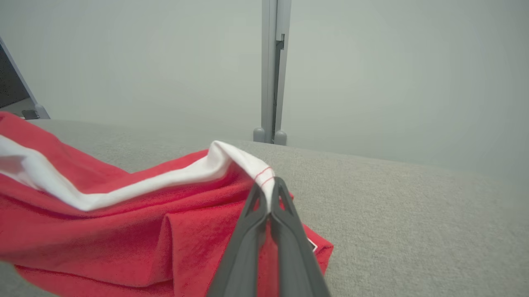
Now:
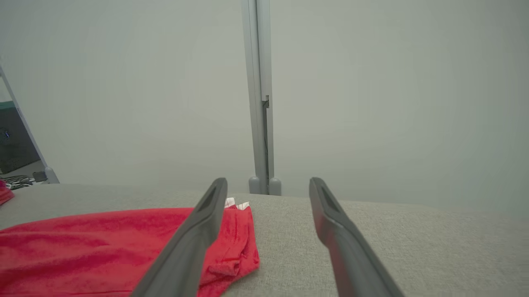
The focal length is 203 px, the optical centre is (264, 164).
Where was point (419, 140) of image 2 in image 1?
[438, 102]
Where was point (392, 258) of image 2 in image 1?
[410, 213]
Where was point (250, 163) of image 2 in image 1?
[256, 113]
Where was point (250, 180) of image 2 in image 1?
[255, 131]
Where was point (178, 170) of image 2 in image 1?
[179, 115]
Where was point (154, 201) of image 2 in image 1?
[159, 141]
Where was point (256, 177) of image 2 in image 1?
[262, 128]
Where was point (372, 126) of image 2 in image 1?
[393, 82]
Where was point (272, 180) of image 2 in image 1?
[278, 132]
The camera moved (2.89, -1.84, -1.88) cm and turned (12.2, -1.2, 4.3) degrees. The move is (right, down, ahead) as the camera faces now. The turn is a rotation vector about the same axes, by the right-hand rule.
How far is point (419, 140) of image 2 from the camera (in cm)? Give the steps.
Same point in image 1: (438, 102)
Lens distortion: too large to triangulate
Estimated depth ≈ 54.2 cm
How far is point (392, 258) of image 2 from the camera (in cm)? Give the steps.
Same point in image 1: (410, 213)
Lens distortion: small
With the camera's turn undone = (410, 213) rotated by (-12.2, 1.2, -4.3) degrees = (433, 250)
Shift in x = 433 − 392 = 41 px
Pixels from centre = 433 − 264 = 169 px
Depth = (focal length × move right − pixels from centre × move ahead) ÷ shift = (203 × 2.89 − 169 × (-1.88)) ÷ 41 = (586.67 − (-317.72)) ÷ 41 = 904.39 ÷ 41 = 22.1 cm
